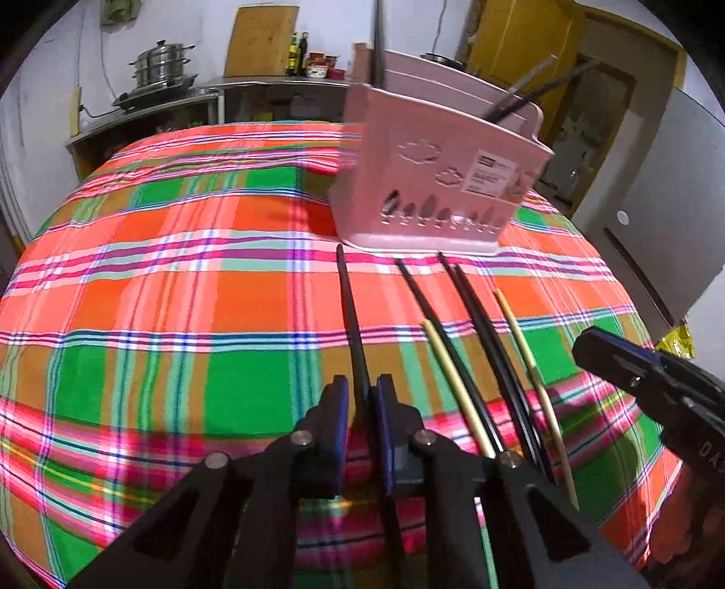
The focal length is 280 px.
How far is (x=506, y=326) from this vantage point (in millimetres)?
171

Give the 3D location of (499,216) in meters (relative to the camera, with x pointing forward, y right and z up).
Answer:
(0.194, 0.113, 0.076)

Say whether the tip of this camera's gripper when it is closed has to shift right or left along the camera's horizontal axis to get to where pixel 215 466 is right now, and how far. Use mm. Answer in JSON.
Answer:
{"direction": "left", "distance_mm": 40}

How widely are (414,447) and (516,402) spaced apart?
0.305ft

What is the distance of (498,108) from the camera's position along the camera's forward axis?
0.393 ft

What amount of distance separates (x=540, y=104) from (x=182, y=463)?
215.1 cm

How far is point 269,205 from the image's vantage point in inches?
7.83

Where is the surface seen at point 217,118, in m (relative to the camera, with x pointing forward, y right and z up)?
(0.796, -0.552, 0.755)

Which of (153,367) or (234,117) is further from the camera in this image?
(234,117)

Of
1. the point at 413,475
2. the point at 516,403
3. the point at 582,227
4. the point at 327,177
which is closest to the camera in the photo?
the point at 413,475

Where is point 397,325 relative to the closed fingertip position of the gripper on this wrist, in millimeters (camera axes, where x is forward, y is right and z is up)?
(26, 22, 27)

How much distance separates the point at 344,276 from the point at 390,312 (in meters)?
0.037

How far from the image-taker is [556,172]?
2550 millimetres

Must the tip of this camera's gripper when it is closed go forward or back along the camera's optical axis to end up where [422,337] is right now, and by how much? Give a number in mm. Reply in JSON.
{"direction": "forward", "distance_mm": 23}

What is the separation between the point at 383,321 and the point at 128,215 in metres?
0.232

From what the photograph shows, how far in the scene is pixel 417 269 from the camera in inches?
7.43

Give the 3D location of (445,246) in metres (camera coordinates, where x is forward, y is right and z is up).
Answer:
(0.206, 0.067, 0.051)

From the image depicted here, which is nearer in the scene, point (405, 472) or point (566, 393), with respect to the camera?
point (405, 472)

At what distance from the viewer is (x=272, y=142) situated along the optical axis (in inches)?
12.69

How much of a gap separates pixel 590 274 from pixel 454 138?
255 millimetres

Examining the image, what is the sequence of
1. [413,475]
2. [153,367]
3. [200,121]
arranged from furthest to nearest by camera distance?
[200,121] → [153,367] → [413,475]

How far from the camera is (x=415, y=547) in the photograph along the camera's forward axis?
3.35 inches

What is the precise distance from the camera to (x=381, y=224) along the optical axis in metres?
0.182

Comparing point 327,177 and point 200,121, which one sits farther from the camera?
point 200,121

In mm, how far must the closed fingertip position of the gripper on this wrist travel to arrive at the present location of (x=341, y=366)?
12

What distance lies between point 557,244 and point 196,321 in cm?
36.8

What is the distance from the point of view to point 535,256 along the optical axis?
0.238m
